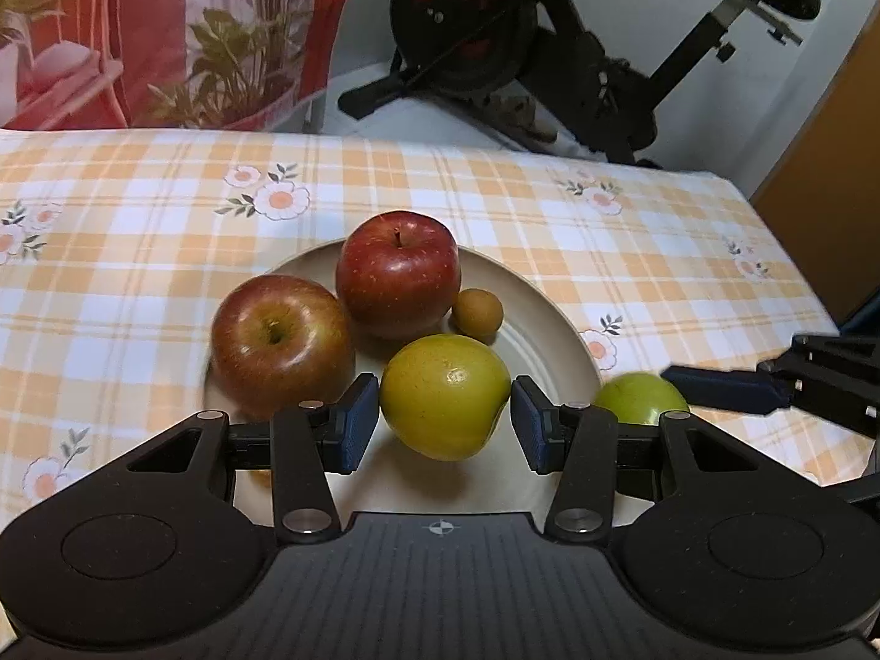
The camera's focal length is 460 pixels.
### Could you tell me the width of the red apple at column 398, row 276 in cm?
6.0 centimeters

### How far off is the beige plate from whoever took this picture in cm?
25.6 centimeters

### Order the red apple at column 398, row 276 and the exercise bike by distance to the camera: which is closest?
the red apple

